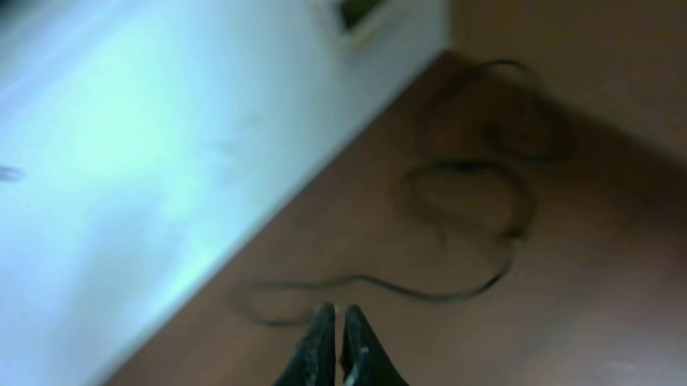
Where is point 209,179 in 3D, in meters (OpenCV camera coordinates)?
(-0.176, -0.018, 0.468)

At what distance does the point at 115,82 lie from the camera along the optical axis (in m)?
0.318

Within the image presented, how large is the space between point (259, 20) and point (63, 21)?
0.578 ft

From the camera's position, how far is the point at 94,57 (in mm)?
296

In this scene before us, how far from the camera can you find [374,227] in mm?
537

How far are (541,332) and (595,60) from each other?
1.175ft

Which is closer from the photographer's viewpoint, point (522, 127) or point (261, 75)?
point (261, 75)

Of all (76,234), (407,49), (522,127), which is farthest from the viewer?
(407,49)

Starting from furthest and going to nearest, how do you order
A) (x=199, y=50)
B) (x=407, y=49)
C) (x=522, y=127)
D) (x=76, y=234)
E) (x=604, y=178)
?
1. (x=407, y=49)
2. (x=522, y=127)
3. (x=604, y=178)
4. (x=76, y=234)
5. (x=199, y=50)

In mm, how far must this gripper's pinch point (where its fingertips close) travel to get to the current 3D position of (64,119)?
340

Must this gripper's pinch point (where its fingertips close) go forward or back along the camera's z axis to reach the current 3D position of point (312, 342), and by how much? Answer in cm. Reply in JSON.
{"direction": "back", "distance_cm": 2.5}

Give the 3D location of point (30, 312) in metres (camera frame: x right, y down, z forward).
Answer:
(-0.359, 0.139, 0.399)

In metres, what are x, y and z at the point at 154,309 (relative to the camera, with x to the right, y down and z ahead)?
(-0.295, 0.185, 0.548)

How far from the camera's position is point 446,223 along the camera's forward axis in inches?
20.19

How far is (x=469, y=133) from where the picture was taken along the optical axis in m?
0.565

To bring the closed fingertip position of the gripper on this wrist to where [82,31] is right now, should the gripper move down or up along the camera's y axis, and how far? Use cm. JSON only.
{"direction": "up", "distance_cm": 16.7}

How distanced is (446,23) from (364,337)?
0.656 m

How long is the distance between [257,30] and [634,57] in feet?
1.460

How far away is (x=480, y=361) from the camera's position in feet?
1.405

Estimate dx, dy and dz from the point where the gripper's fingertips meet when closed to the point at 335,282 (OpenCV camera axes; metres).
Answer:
(-0.007, 0.098, 0.420)

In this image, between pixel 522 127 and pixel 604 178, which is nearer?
pixel 604 178

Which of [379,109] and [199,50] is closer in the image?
[199,50]

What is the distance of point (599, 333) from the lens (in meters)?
0.411

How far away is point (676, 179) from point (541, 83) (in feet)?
0.725

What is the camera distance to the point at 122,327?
20.54 inches

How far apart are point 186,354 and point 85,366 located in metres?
0.149

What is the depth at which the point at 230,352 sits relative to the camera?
508mm
